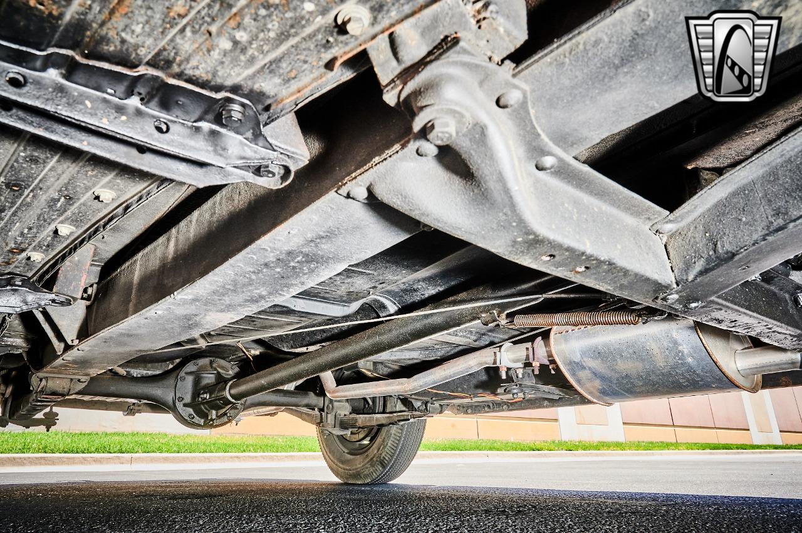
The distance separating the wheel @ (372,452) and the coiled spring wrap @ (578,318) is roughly 1.40 meters.
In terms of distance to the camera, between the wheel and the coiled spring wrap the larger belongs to the wheel.
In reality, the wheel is 0.21 meters wide.
